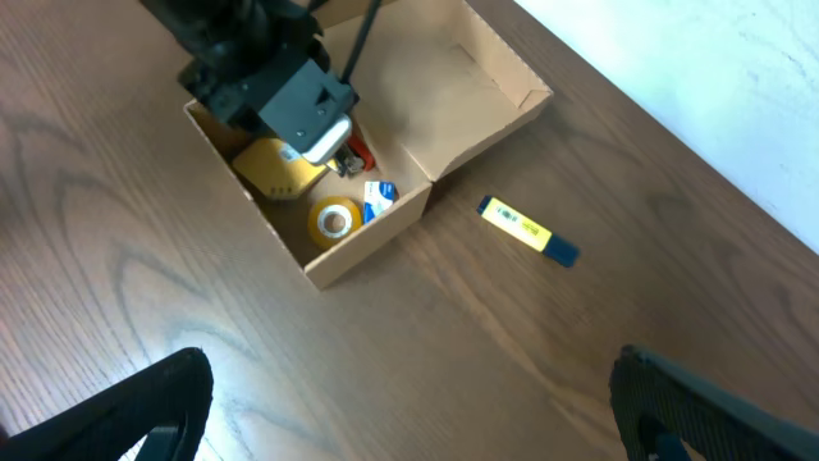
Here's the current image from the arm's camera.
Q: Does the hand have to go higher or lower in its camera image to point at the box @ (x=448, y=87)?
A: up
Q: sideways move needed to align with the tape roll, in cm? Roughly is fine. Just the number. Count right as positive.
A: -8
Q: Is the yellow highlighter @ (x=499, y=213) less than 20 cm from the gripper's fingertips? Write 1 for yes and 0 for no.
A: 0
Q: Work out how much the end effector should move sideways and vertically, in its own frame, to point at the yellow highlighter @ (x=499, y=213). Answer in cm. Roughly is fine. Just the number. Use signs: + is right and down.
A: 10, 10
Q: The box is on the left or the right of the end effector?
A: right
